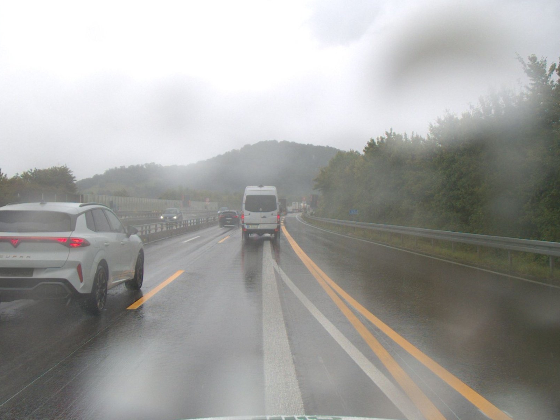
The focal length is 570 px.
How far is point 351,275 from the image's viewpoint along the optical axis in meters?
37.0

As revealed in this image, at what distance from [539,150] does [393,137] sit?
2562 centimetres

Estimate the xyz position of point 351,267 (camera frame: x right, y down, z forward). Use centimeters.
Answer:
(468, 359, 3700)

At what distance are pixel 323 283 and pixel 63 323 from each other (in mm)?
5950

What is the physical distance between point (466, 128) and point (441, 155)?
3679mm

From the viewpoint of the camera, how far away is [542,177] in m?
20.1

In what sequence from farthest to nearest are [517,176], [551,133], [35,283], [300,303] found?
[517,176]
[551,133]
[300,303]
[35,283]

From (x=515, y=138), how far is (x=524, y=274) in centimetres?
1158

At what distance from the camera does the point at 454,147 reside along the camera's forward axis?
29156 millimetres

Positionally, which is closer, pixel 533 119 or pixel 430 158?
pixel 533 119

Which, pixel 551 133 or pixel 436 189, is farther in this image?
pixel 436 189

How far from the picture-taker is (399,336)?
6891 mm

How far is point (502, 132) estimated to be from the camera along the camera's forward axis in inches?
972

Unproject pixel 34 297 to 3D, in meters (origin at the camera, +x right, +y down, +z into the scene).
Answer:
(-3.00, 1.02, 6.84)

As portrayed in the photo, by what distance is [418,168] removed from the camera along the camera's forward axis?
124ft

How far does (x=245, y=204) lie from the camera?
2795 centimetres

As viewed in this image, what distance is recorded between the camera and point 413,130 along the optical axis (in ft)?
133

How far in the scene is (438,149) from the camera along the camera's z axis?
101 ft

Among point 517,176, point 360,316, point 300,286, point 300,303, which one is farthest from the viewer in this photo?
point 517,176

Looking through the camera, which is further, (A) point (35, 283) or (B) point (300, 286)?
(B) point (300, 286)

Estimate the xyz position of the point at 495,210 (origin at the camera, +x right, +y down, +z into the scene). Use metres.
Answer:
(8.97, 0.00, 23.79)

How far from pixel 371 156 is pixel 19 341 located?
4111 cm

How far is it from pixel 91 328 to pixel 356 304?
4.19 metres
